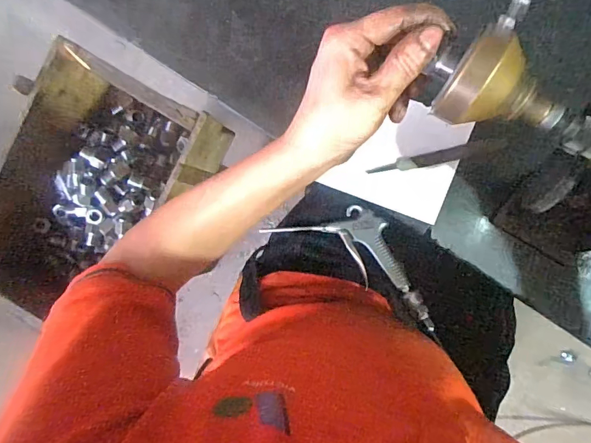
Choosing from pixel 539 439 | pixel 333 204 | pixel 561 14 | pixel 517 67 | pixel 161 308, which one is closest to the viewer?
pixel 517 67

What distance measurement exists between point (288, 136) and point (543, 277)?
0.30 m

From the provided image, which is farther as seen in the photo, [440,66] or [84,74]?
[84,74]

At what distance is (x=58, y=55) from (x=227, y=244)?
16.50 inches

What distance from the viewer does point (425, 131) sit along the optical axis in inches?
16.93

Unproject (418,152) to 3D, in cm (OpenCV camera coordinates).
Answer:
(12.4, -7.0, 43.5)

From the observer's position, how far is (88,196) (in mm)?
564

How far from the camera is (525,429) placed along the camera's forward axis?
3.241ft

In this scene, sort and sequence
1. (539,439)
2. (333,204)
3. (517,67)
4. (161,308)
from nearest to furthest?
1. (517,67)
2. (161,308)
3. (333,204)
4. (539,439)

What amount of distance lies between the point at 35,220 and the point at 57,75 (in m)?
0.22

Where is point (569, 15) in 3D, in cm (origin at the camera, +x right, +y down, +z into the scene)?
(26.3, -19.8, 42.0)

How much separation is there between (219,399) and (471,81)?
0.23 metres

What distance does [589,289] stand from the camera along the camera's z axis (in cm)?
42.4

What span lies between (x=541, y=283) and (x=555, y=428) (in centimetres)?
77.5

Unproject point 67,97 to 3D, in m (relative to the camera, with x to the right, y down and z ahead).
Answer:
(-0.335, -0.182, 0.602)

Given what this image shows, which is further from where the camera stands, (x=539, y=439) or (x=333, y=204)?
(x=539, y=439)

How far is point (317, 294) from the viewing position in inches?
20.08

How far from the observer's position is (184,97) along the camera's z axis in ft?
3.71

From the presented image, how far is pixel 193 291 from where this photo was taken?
1035 millimetres

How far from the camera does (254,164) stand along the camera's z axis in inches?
12.08

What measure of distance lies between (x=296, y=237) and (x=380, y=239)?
0.11 metres

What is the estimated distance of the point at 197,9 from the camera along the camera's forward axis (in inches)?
17.77

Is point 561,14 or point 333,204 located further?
point 333,204
